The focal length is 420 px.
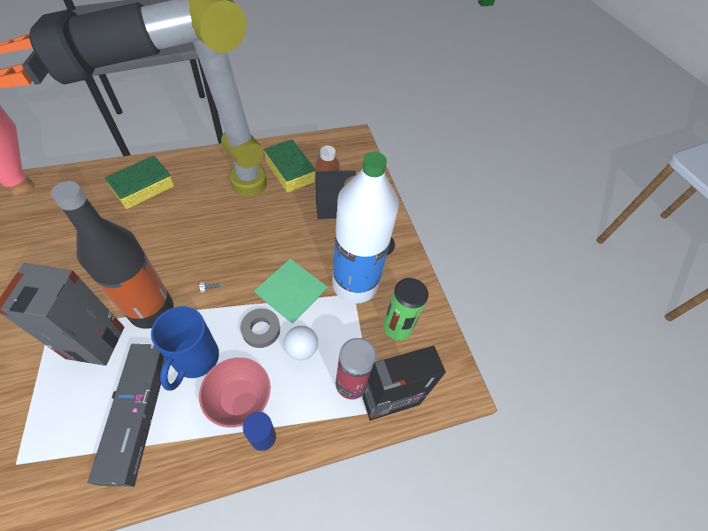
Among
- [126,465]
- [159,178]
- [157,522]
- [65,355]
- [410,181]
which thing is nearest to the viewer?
[126,465]

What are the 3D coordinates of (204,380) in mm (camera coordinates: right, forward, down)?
(-227, 640, 175)

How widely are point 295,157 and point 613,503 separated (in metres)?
1.32

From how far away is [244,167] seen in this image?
2.696ft

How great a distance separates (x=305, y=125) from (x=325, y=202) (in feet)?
4.29

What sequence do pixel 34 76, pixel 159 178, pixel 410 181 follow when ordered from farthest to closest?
pixel 410 181, pixel 159 178, pixel 34 76

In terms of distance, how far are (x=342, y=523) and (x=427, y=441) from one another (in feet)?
1.09

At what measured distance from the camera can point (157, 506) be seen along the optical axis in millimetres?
582

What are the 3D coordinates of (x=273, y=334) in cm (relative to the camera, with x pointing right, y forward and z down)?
(-13.6, 70.9, 11.5)

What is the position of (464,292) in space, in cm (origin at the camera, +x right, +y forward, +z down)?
(41.2, 157.6, 10.1)

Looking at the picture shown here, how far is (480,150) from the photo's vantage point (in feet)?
6.60

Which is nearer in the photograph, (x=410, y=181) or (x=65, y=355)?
(x=65, y=355)

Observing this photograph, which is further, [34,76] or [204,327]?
[204,327]

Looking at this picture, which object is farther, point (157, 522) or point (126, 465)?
point (157, 522)

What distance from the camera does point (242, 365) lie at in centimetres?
67.3

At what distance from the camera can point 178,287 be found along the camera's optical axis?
0.77 m

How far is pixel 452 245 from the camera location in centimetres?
169.0

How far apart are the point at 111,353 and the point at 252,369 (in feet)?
0.77

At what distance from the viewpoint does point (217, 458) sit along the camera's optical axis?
620mm

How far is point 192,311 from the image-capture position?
24.85 inches

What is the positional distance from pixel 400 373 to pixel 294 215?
45.3 centimetres

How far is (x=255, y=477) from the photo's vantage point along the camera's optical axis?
0.61 m

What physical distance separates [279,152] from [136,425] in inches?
23.11
